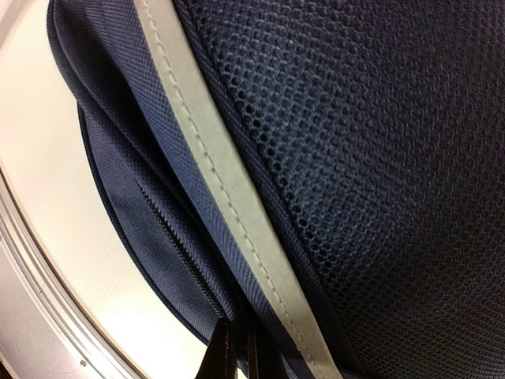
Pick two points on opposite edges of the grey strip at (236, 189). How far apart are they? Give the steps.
Physical size ≈ 1.0 cm
Edges: (214, 200), (252, 183)
Apparent size = √((252 − 214)² + (200 − 183)²) = 42 px
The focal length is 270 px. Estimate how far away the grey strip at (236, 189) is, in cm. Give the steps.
Depth = focal length × physical size ÷ apparent size = 270 × 1.0 ÷ 42 = 6.4 cm
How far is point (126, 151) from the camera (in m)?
0.078
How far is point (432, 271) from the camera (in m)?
0.062
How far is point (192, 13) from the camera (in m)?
0.057
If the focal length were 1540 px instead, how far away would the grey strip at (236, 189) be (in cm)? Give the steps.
Depth = focal length × physical size ÷ apparent size = 1540 × 1.0 ÷ 42 = 36.7 cm
